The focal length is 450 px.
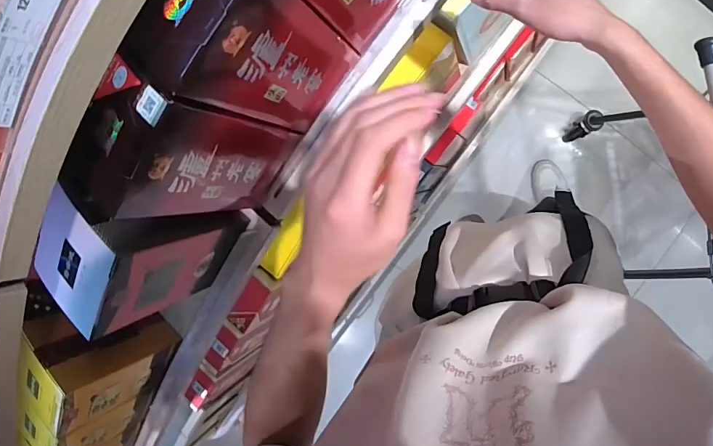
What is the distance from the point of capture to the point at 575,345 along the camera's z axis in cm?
31.8

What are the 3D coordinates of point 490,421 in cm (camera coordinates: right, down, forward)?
(8.7, 14.1, 28.0)

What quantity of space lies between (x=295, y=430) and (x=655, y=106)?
17.29 inches

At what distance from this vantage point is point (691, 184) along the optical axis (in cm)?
29.6

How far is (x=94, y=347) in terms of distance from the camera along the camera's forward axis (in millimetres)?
548

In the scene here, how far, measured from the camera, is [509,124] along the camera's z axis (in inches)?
51.75

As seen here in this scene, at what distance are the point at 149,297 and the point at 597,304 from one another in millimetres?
464

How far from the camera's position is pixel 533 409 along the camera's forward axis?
10.60 inches

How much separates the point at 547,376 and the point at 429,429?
4.10 inches

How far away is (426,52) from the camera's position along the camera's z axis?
1.994 ft

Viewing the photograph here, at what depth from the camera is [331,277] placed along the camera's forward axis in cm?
32.2

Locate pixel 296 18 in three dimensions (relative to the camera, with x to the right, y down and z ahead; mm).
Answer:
(-79, -241, 495)

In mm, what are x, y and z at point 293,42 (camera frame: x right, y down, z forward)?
(-80, -211, 498)

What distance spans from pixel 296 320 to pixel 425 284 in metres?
0.209

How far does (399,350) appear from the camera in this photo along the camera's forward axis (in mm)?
391

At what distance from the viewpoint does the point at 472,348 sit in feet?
1.154
